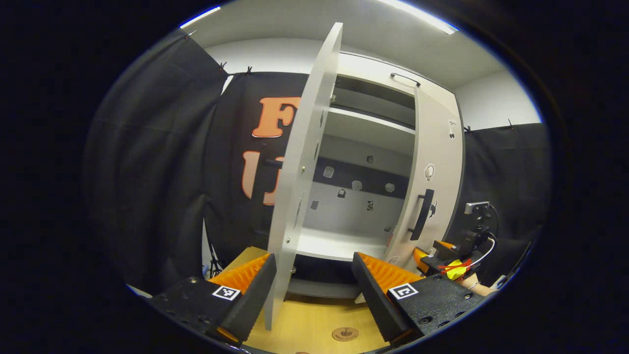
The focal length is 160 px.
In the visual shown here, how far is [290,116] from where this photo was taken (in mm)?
768

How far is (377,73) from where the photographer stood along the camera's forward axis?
0.371 meters

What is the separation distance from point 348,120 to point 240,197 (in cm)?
69.9

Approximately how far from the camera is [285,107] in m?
0.771

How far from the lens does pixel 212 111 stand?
2.337 ft

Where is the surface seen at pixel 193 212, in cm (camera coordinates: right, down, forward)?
(-64.2, 19.9, 64.3)

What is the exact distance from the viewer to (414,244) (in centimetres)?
32.0

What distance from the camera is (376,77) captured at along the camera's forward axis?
374mm

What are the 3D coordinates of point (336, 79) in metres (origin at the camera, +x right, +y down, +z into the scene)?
(0.077, -0.375, 0.417)

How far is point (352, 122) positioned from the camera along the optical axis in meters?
0.452

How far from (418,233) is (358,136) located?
0.452 meters

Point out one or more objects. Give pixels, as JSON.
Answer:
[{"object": "wooden desk", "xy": [315, 324]}]

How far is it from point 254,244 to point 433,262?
0.871 meters

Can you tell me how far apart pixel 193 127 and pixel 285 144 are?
0.527 m

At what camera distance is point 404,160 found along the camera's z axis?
65.0cm

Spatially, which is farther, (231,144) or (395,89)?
(231,144)

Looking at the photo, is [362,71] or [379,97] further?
[379,97]

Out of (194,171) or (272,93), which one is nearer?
(194,171)
